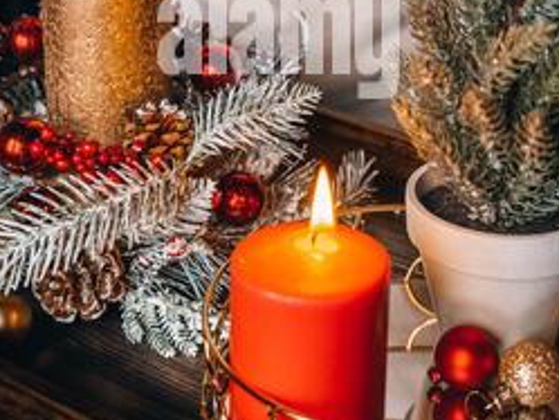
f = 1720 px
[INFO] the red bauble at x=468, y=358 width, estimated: 2.8 cm
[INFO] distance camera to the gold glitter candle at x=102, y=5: 90.5 cm
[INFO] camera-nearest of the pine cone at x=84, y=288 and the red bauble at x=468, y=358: the red bauble
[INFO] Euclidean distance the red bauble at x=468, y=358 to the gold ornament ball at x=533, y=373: 2.9 cm
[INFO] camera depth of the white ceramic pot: 75.7 cm
